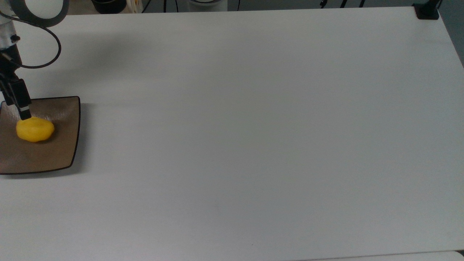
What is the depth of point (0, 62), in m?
0.682
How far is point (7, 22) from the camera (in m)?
0.662
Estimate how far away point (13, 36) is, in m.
0.682
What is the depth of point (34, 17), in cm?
61.1
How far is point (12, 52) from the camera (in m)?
0.693
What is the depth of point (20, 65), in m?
0.724
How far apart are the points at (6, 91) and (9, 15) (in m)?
0.164
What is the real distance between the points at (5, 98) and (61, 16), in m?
0.300
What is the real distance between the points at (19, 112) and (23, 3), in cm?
26.5
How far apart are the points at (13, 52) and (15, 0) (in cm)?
14.9
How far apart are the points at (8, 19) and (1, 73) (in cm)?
11.6
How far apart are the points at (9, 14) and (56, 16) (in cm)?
12.4
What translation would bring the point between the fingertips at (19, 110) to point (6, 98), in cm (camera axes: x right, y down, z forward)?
-3.6, -3.1, 0.7
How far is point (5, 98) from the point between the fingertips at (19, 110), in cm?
4.9
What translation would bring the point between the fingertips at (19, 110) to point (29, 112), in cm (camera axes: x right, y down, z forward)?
4.3, 0.5, -2.9
